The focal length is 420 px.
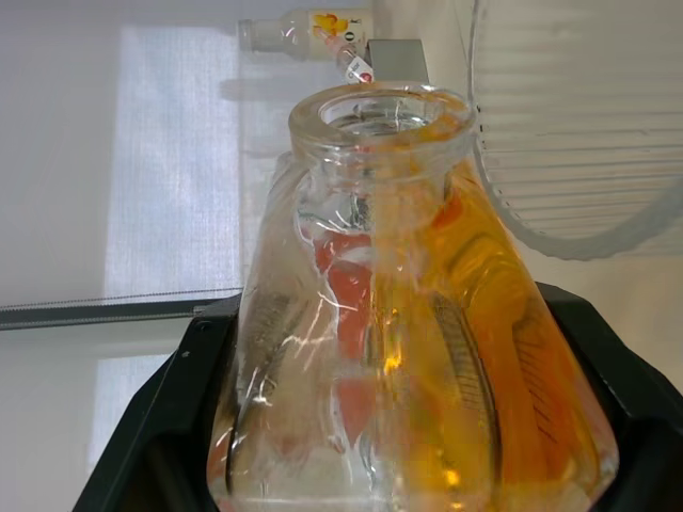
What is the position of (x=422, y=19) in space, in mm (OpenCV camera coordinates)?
(85, -242, 424)

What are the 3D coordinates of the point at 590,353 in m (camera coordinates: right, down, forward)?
(0.040, 0.016, 0.066)

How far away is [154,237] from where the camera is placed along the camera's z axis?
71.8 cm

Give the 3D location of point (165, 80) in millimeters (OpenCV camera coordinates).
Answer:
(-302, -308, 727)

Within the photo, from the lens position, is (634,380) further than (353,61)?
No

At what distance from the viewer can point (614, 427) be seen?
61mm

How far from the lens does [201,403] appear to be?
6.2cm

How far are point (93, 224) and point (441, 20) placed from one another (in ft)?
2.066

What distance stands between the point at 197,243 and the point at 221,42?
0.360 metres

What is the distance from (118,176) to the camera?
0.714 m

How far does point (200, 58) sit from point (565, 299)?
80.1cm

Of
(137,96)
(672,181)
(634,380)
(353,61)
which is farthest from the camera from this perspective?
(137,96)

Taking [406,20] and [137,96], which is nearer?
[406,20]

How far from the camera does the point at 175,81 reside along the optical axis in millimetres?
729

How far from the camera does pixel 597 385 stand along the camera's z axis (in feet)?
0.210

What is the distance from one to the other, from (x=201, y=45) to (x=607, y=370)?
0.827 m

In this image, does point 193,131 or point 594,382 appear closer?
point 594,382

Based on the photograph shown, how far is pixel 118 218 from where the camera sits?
0.712m

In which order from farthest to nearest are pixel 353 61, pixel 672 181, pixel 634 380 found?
pixel 353 61
pixel 672 181
pixel 634 380

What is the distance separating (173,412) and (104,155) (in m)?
0.779

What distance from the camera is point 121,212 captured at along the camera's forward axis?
28.05 inches

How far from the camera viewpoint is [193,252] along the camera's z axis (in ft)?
2.382

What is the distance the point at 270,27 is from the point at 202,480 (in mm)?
579
